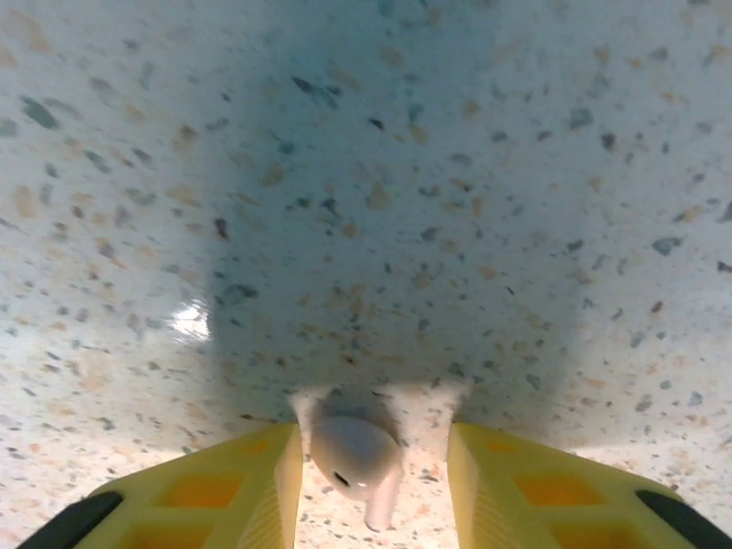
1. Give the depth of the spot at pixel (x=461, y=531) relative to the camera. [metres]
0.084 m.
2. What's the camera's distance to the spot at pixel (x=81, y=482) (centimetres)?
10.0 cm.
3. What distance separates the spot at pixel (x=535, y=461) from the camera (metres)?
0.072 m.
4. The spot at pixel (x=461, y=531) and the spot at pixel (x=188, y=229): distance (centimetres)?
7.4 cm.
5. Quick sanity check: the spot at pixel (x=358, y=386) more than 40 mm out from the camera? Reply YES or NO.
YES.
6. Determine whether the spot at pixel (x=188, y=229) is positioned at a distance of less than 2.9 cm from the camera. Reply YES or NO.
NO.
